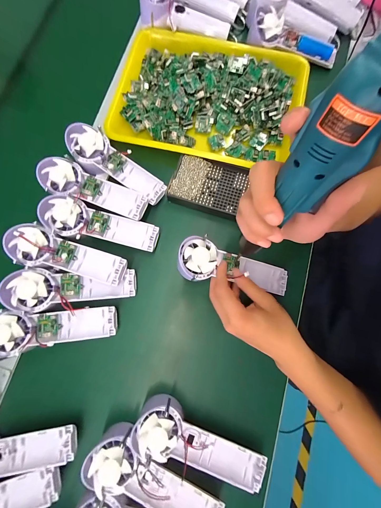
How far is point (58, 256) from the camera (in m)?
0.300
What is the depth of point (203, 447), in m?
0.250
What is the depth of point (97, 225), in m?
0.307
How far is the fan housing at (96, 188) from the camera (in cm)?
33.2
